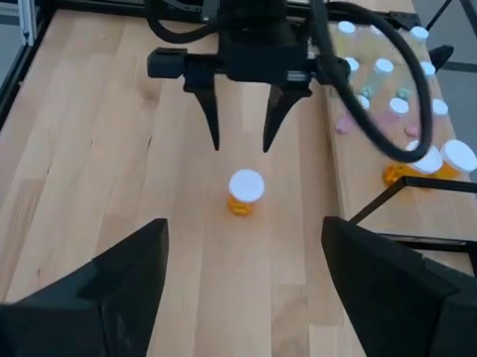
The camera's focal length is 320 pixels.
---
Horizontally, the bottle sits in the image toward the right.
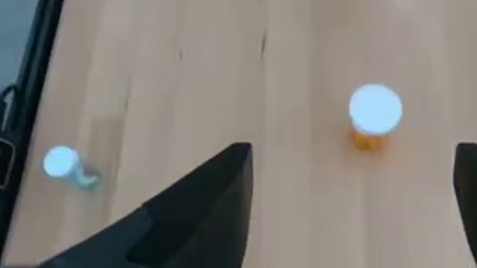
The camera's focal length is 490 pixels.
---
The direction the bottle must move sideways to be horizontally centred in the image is left.
